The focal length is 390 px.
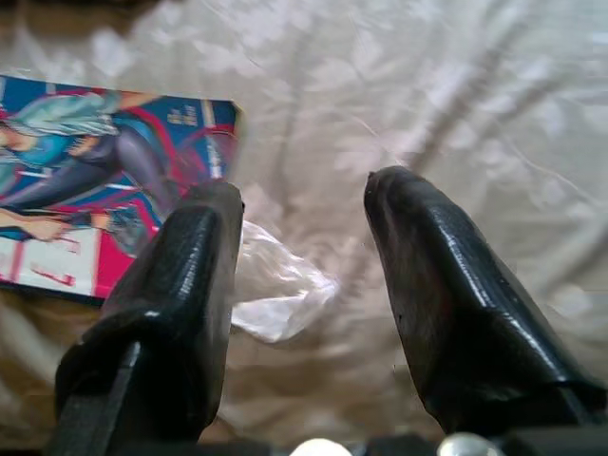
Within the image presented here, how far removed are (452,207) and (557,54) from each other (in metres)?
0.343

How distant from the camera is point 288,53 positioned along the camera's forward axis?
31.9 centimetres

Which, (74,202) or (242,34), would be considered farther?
(242,34)

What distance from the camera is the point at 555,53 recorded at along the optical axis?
32.2 cm

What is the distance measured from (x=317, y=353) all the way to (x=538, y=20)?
34.8 cm

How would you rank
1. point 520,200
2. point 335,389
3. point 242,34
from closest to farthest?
point 335,389
point 520,200
point 242,34

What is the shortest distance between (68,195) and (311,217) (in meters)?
0.155

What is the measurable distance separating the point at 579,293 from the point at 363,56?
0.235 m

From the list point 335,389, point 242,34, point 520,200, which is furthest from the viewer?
point 242,34

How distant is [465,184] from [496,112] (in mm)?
74

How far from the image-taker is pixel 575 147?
11.07 inches

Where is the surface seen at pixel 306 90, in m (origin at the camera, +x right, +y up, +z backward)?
(0.003, 0.106, -0.301)

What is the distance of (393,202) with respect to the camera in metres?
0.082

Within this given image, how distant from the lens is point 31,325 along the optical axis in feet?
0.724

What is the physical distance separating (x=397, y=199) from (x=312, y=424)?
0.633 ft

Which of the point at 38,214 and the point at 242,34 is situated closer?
the point at 38,214

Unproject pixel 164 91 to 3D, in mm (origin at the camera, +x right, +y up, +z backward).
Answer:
(-108, 105, -298)

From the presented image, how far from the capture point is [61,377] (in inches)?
2.40

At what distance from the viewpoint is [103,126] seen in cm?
26.8

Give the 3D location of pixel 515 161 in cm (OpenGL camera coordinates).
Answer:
(15.5, 4.6, -27.8)

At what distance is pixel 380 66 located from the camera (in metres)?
0.314

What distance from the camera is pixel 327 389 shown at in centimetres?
22.5

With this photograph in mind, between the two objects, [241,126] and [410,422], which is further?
[241,126]
